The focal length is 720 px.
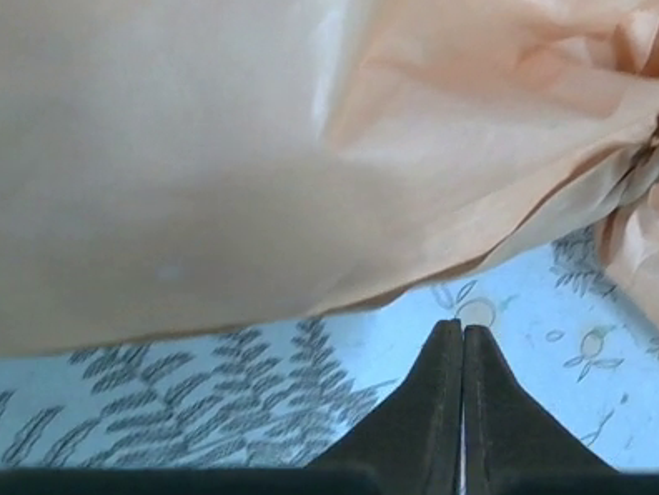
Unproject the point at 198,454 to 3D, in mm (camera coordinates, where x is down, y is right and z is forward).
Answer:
(48, -29, 175)

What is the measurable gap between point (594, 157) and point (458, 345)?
0.053 meters

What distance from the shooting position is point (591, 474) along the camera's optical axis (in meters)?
0.032

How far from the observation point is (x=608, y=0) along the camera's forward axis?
0.470 ft

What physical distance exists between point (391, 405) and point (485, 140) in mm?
45

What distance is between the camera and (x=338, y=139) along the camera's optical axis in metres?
0.101

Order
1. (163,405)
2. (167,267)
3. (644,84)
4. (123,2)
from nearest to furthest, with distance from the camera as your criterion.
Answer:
(123,2) → (167,267) → (644,84) → (163,405)

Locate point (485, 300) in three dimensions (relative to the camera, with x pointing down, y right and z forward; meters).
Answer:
(0.015, 0.044, 0.196)

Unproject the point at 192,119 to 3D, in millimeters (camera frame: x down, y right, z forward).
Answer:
(-17, -17, 97)

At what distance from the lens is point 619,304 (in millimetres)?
211

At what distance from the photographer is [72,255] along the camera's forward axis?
0.353 ft

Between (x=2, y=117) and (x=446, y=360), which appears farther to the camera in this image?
(x=446, y=360)

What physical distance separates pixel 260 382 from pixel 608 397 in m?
0.108

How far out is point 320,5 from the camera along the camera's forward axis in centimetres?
9.3

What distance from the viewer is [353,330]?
0.608 feet

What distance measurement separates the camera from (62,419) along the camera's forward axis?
166 mm

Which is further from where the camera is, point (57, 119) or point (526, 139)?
point (526, 139)

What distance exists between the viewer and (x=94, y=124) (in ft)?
0.319

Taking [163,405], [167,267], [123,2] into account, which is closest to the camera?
[123,2]

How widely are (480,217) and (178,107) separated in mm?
59

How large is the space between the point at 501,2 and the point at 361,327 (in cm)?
9.1

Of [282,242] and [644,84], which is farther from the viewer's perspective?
[644,84]
